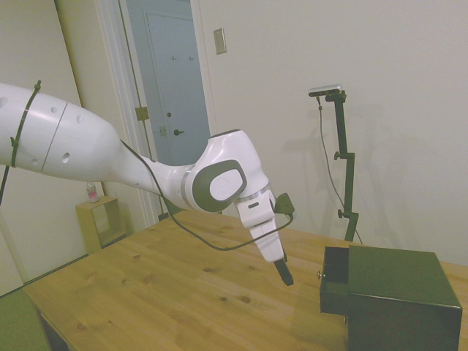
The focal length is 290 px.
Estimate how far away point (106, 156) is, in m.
0.42
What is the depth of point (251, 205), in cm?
56.2
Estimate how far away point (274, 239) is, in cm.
53.3
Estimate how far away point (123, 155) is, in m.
0.50
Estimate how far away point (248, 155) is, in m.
0.56
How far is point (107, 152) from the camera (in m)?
0.42
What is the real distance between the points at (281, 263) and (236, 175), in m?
0.21
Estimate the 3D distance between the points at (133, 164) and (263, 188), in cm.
25.5
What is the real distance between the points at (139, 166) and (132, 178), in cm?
2.5
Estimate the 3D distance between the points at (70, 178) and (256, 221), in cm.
31.3
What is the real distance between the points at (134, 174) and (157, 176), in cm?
4.7
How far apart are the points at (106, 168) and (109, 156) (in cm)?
2.1
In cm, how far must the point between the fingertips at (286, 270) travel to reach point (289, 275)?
5.6
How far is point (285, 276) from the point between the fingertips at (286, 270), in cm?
5.7
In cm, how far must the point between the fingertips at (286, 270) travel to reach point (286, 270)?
6.5
